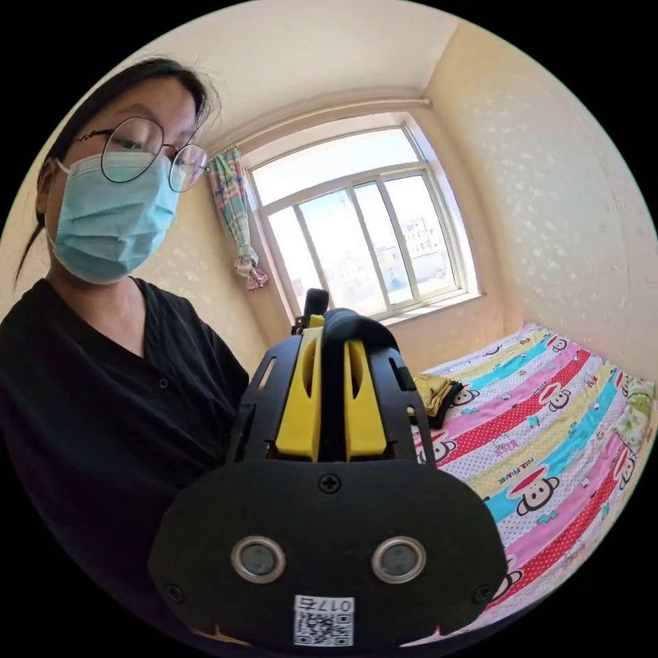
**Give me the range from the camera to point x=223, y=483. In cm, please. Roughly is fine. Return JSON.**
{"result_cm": 4}

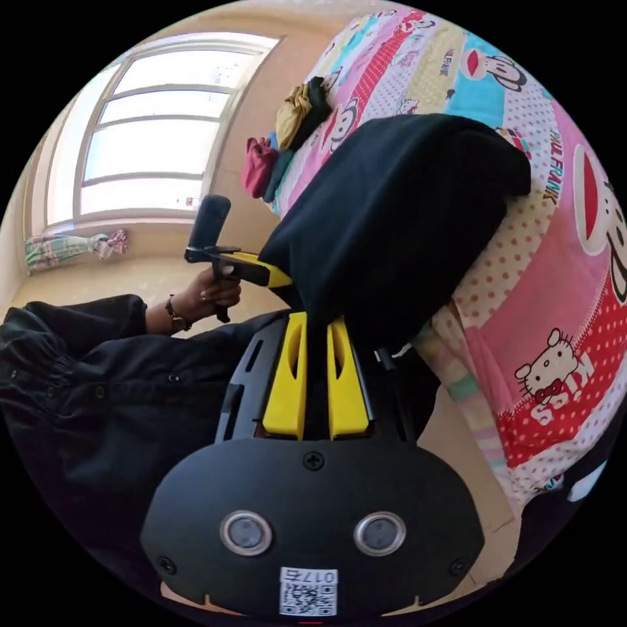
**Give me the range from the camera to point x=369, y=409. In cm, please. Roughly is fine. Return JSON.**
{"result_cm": 6}

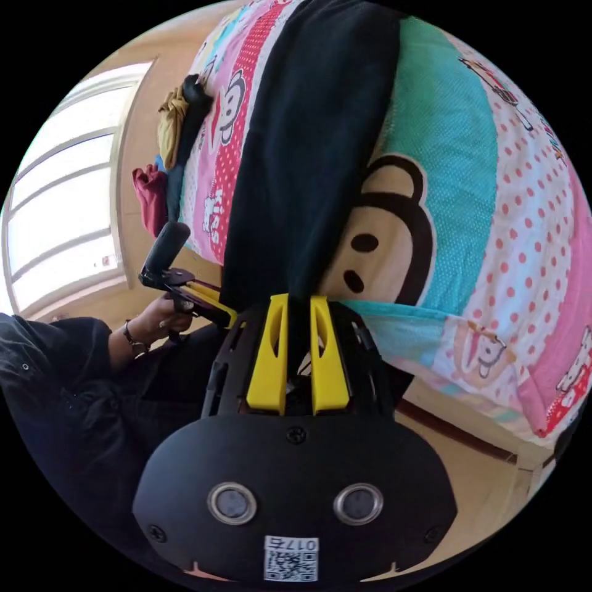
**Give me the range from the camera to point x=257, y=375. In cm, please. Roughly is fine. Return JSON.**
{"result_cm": 7}

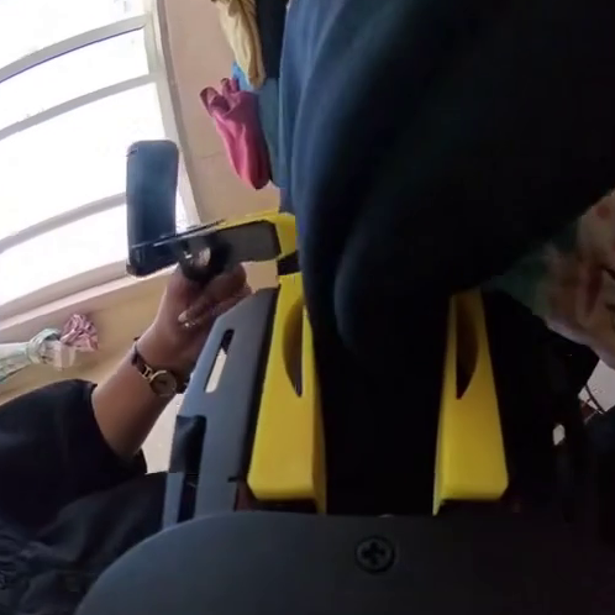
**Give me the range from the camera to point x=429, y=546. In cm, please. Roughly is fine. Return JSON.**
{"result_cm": 4}

